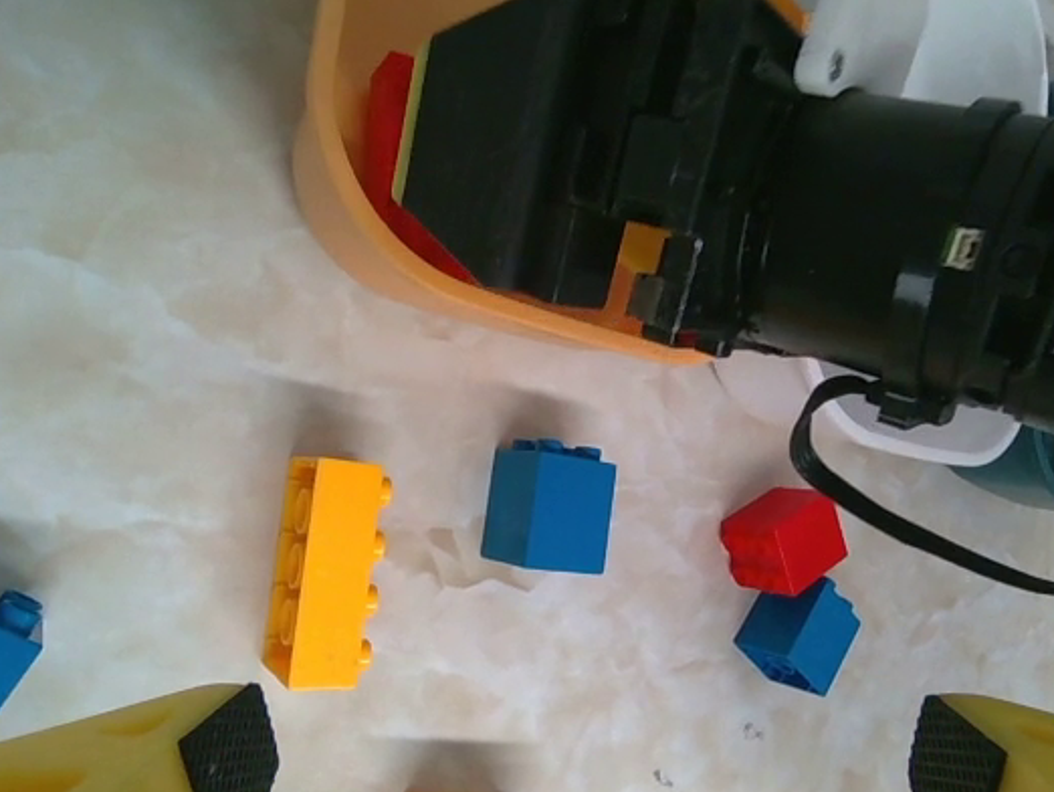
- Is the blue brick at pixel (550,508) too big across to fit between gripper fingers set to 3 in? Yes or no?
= No.
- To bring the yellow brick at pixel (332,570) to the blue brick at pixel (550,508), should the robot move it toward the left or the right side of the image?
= right
